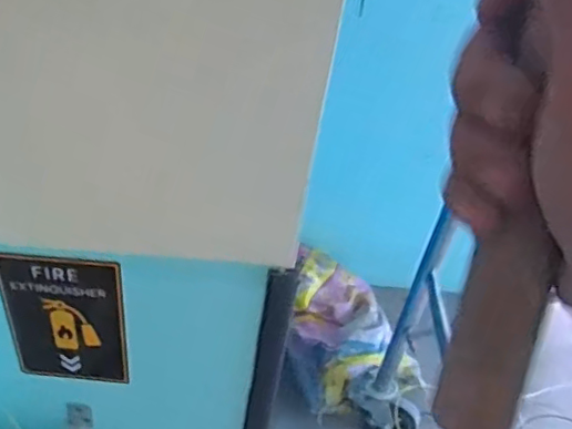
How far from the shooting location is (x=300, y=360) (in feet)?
5.788

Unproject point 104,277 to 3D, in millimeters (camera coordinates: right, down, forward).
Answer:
(-173, 59, 606)

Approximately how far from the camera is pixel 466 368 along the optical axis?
0.810ft

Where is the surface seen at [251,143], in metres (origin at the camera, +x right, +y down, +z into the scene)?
(-0.031, -0.054, 0.543)

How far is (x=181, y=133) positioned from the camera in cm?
55.3

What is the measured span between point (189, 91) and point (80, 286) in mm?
217

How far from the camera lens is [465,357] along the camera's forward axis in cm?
24.7

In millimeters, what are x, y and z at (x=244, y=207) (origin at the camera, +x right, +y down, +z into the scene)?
(-38, -4, 572)

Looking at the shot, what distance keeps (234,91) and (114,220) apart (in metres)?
0.172

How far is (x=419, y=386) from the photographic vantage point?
5.749 feet

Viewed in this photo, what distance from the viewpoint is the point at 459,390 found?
0.249m

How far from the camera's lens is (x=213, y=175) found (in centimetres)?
56.4

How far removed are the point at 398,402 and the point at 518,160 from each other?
153.1 centimetres

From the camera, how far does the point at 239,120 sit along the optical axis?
53.4cm

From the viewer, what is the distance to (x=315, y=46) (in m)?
0.479

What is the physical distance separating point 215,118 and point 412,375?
4.782ft
